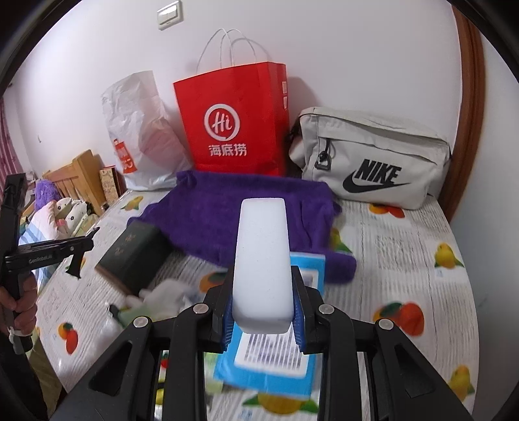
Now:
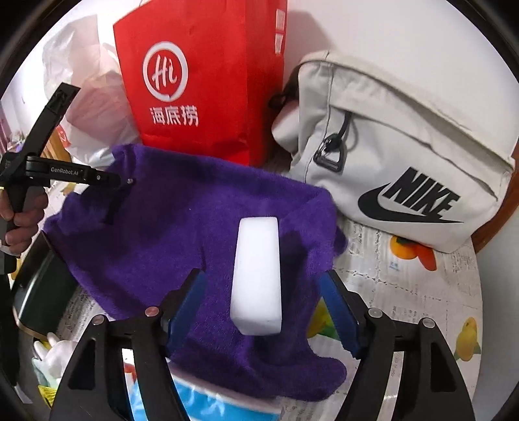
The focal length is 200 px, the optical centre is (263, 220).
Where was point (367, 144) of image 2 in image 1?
[340, 152]
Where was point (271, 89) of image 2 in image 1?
[285, 131]
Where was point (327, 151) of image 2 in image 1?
[321, 161]
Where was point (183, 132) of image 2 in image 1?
[235, 160]
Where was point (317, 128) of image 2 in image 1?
[314, 150]
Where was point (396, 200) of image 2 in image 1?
[362, 178]
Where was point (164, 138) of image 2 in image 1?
[219, 165]
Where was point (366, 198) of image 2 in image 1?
[346, 181]
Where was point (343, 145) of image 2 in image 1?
[328, 156]
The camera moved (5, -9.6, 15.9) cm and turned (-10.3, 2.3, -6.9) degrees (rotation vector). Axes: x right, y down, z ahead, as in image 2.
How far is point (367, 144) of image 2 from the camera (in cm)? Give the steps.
Match in image 1: (340, 152)
Lens distortion: too large to triangulate
Estimated depth ~ 16.2 cm
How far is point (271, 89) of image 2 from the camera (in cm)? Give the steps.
Match in image 1: (285, 131)
Lens distortion: too large to triangulate
Estimated depth ~ 21.7 cm
